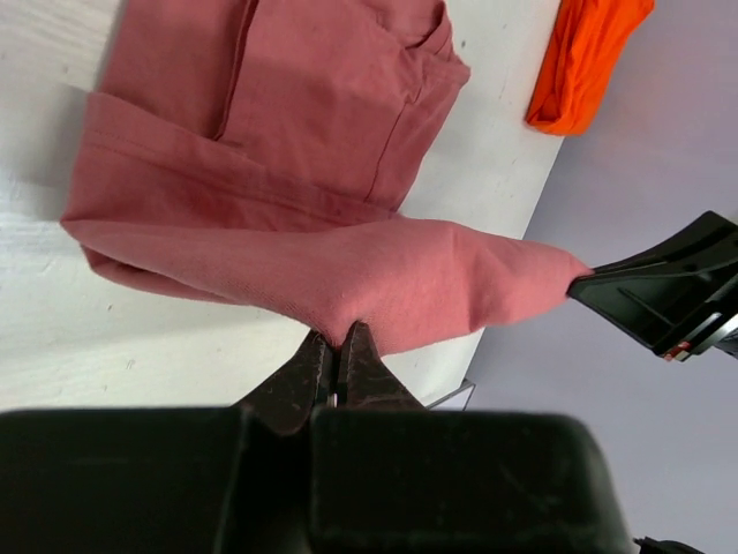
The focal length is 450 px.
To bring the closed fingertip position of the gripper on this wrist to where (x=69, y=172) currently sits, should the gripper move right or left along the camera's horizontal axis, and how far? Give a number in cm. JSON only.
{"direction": "left", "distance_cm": 13.1}

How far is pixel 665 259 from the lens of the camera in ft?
1.07

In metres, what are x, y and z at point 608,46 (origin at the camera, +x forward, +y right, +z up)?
(0.608, 0.337, 0.319)

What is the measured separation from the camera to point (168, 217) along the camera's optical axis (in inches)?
9.31

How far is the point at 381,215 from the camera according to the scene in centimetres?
38.9

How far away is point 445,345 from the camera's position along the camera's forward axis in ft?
2.31

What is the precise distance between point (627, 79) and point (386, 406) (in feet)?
2.68

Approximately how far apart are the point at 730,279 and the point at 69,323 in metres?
0.41

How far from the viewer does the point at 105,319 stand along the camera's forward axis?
0.841 ft

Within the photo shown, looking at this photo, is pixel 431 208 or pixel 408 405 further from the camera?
pixel 431 208

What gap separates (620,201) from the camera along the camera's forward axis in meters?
0.72

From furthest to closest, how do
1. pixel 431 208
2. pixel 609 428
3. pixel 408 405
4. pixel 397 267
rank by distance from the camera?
1. pixel 609 428
2. pixel 431 208
3. pixel 397 267
4. pixel 408 405

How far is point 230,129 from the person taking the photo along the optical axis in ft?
0.84

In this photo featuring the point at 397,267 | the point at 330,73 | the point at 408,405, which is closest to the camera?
the point at 408,405

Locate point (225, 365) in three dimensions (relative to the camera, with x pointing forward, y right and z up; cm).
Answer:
(34.7, -10.4, -6.4)

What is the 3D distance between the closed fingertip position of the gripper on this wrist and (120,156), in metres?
0.15

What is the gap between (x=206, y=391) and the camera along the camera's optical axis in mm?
345

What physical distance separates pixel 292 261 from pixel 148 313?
16.6 centimetres

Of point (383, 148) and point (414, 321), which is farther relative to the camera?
point (383, 148)

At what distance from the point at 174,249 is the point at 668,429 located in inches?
31.64

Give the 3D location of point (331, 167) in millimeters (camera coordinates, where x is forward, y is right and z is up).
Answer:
(332, -21, 83)

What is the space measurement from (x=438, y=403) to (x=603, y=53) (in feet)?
1.92

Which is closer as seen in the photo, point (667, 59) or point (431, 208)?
point (431, 208)

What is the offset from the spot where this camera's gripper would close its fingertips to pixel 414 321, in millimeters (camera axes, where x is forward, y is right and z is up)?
(34, 27, 1)

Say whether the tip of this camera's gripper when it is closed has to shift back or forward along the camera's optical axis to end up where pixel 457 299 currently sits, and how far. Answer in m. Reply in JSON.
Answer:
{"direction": "forward", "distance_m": 0.068}

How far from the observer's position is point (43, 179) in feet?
0.67

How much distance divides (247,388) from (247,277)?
25.3 centimetres
